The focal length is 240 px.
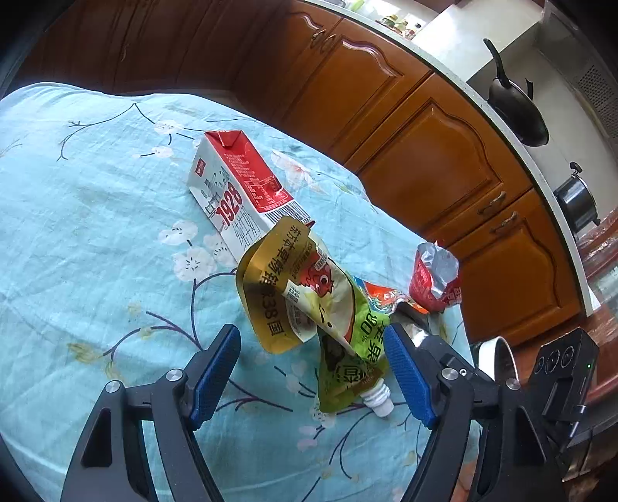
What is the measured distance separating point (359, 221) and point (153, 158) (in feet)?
0.69

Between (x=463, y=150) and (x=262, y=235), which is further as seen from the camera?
(x=463, y=150)

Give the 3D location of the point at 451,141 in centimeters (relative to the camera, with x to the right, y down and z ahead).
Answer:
(41.6, -35.9, 57.0)

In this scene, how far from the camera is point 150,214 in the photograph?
0.13 metres

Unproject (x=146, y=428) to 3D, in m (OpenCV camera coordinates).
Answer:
(-0.083, 0.084, 0.074)

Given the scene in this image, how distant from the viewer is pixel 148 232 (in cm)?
12.3

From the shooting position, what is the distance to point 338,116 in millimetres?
767

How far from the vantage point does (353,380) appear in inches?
5.41

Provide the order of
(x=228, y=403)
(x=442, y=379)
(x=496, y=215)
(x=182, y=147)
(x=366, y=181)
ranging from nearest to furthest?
(x=442, y=379), (x=228, y=403), (x=182, y=147), (x=496, y=215), (x=366, y=181)

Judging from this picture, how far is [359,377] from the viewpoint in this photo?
139mm

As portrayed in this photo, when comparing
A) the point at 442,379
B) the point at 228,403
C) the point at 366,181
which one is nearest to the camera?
the point at 442,379

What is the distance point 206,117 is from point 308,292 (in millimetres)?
219

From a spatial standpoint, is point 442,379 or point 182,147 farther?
point 182,147

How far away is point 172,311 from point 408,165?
0.77 m

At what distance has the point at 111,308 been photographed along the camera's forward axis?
0.302ft

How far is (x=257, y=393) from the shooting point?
11.7 centimetres

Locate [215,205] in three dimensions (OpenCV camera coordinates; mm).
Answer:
(-64, -36, 143)

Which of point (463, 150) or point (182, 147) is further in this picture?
point (463, 150)

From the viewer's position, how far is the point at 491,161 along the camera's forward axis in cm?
51.0

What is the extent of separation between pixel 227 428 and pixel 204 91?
1.19 metres

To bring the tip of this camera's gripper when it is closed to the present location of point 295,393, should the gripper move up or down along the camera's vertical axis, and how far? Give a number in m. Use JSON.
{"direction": "down", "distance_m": 0.047}

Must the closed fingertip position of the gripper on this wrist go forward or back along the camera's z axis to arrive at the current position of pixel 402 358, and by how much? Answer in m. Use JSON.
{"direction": "back", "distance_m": 0.042}

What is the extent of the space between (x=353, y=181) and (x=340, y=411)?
38.9cm

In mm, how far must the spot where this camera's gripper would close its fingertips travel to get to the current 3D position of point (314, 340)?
31

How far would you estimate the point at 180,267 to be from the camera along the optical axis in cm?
12.7

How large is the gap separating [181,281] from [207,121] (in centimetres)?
17.6

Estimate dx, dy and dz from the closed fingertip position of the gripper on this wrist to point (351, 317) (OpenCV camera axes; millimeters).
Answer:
(22, -1, 4)
